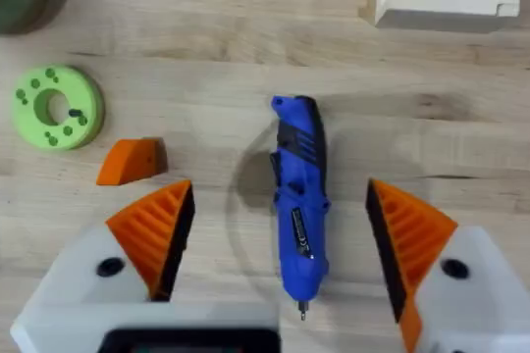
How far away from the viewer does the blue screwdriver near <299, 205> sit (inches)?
13.4
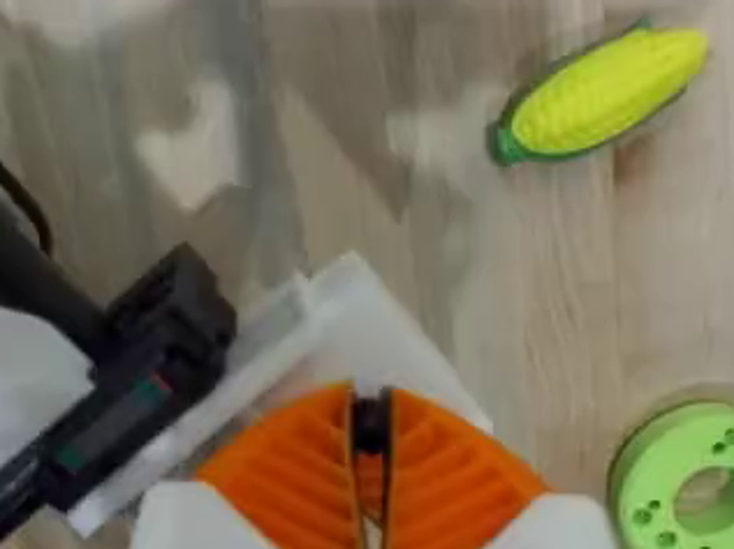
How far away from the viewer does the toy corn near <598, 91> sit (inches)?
12.8
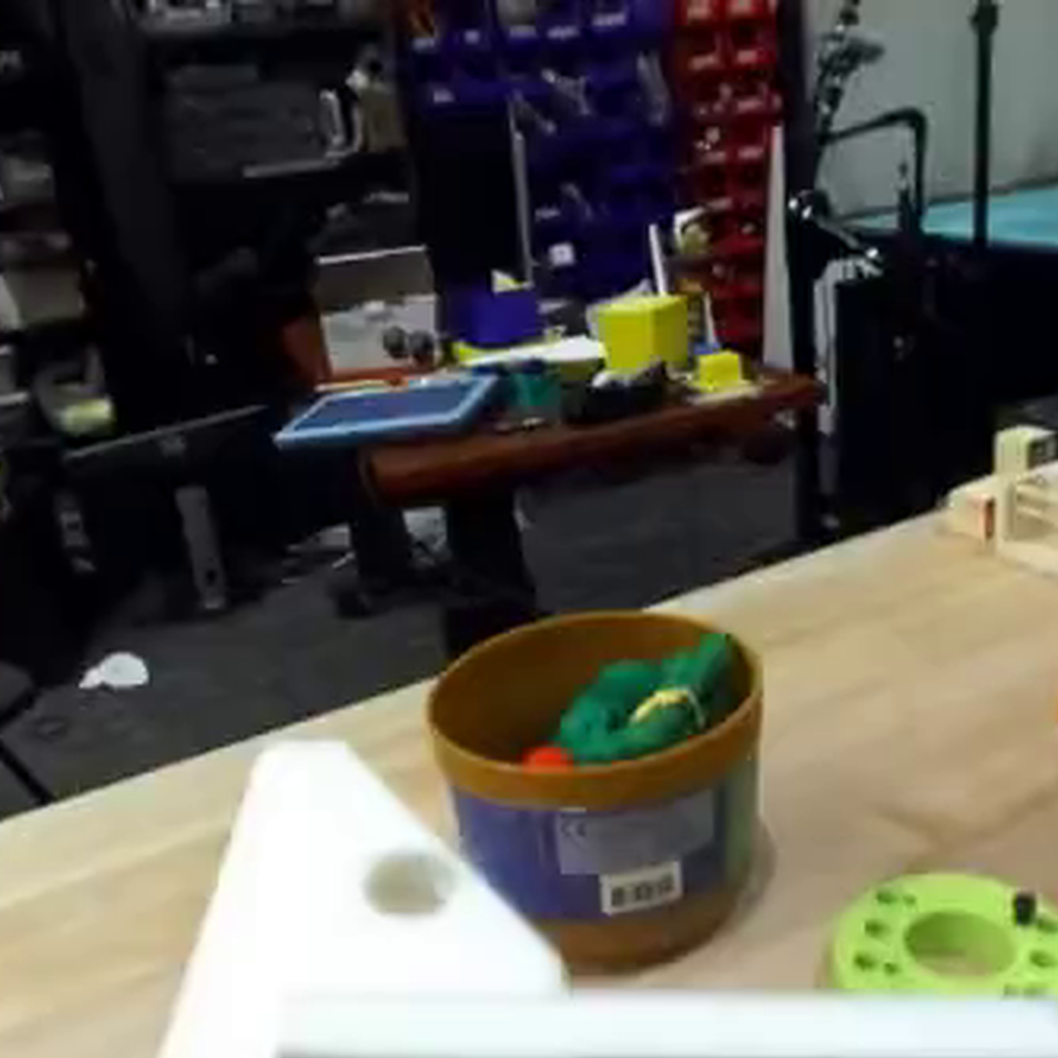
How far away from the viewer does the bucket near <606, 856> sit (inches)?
16.8
